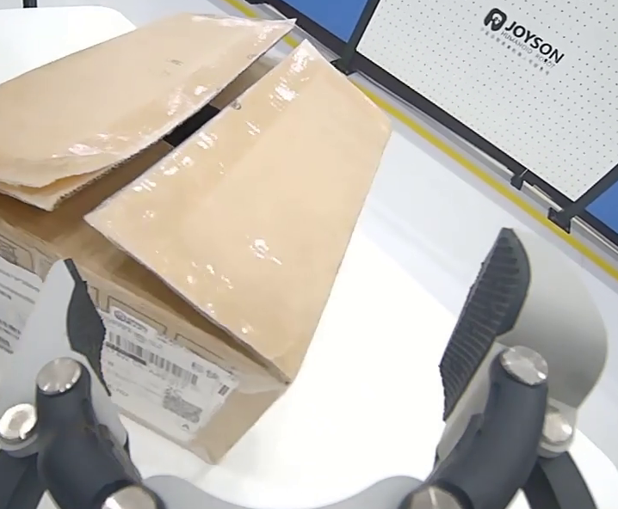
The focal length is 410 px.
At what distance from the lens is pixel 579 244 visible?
207.7cm

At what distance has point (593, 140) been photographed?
198.0 cm

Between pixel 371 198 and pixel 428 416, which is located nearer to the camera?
pixel 428 416

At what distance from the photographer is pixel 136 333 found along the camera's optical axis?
228mm

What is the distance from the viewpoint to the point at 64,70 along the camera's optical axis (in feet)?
0.882

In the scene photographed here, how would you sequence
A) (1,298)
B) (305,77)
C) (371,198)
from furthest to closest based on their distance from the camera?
(371,198) > (305,77) > (1,298)

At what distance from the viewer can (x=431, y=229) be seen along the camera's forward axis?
1.690 metres

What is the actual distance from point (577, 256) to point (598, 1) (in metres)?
1.165

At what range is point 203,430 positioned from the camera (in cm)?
28.4

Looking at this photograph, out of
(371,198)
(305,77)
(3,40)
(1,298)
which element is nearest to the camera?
(1,298)

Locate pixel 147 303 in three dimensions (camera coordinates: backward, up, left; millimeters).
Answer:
(-206, -25, 82)

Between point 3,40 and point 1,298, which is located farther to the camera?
point 3,40

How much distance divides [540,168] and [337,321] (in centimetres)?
216.8

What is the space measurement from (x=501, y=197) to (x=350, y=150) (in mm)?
1974

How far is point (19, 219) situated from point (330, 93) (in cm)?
27.1

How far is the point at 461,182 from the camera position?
2.018 meters

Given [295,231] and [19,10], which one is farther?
[19,10]

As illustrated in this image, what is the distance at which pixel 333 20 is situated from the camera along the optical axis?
7.217 ft

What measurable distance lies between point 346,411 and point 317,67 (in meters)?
0.321

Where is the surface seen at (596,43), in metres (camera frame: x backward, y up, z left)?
(-1.753, 0.940, -1.298)

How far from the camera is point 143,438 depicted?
0.311m

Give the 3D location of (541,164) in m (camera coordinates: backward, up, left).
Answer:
(-2.163, 0.460, -1.226)

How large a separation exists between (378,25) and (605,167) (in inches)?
54.28
